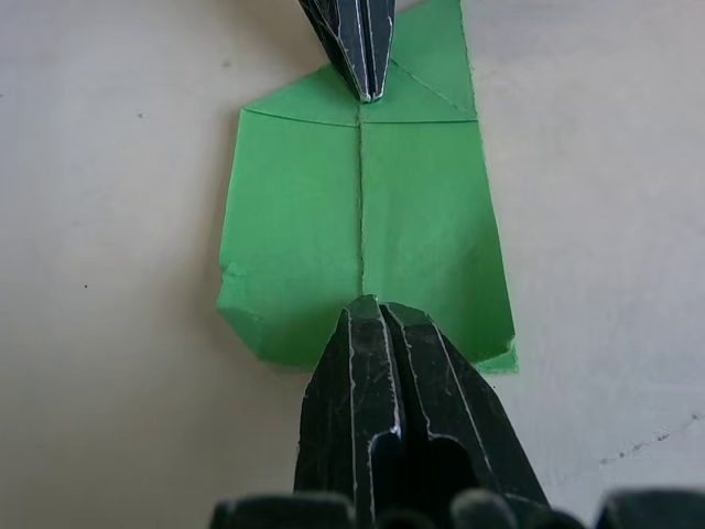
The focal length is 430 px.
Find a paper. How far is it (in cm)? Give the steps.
Position in the image: (356, 198)
Edge pixels: (224, 226), (486, 182)
Apparent span = sqrt((486 - 224)^2 + (226 - 182)^2) = 266 px
Real span ≈ 7.3 cm
Depth = focal length * real span / apparent span = 430 * 7.3 / 266 = 11.8 cm
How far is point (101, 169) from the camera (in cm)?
11.7
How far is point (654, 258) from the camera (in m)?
0.114
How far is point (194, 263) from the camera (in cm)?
10.7
